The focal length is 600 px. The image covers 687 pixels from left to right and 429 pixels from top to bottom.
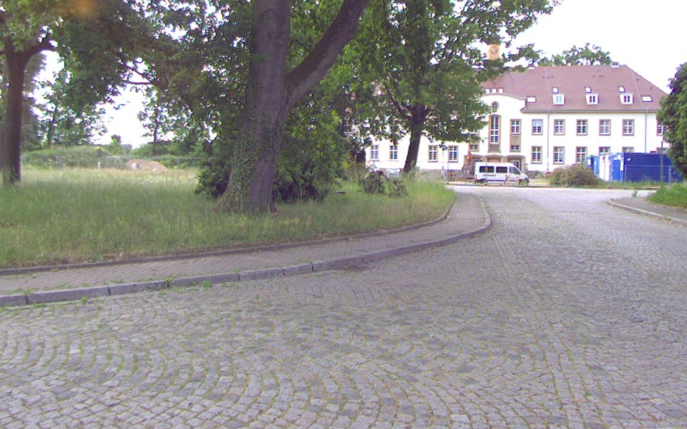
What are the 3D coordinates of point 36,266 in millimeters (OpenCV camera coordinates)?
(-4294, 706, 8221)

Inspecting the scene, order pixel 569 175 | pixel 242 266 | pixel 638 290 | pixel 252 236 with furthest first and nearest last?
pixel 569 175 → pixel 252 236 → pixel 242 266 → pixel 638 290

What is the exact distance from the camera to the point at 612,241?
13.3 m

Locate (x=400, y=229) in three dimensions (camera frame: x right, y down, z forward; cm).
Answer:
(130, 32, 1434)

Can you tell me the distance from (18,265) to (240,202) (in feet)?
21.6

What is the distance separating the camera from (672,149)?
26.2 meters

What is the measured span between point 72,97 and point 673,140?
982 inches

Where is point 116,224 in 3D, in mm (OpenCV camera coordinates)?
(-4446, 187, 11560)

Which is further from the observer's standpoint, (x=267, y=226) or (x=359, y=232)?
(x=359, y=232)

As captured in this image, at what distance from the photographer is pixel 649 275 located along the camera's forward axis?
9.35 meters

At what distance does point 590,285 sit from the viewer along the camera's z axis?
836 cm

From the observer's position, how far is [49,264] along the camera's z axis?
27.4ft

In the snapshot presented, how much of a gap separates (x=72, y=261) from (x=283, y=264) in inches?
124

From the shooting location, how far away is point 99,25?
8219mm

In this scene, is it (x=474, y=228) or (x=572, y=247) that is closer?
(x=572, y=247)

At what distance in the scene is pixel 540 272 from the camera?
936 centimetres

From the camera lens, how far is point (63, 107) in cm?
813

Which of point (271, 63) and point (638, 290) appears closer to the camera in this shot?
point (638, 290)

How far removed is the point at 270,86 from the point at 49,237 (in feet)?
20.6

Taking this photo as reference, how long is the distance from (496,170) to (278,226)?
53.6m

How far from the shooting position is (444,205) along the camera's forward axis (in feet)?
71.0

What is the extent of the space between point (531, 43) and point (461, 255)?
29.4m

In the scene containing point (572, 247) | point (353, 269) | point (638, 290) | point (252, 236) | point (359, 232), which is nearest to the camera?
point (638, 290)
